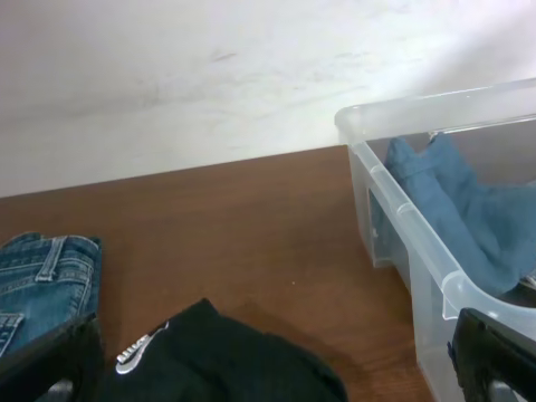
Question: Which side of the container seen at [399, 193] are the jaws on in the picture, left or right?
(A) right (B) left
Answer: B

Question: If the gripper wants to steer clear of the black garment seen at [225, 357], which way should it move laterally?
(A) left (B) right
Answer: B

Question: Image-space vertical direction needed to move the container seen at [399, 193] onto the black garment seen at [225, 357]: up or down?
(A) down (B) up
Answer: A

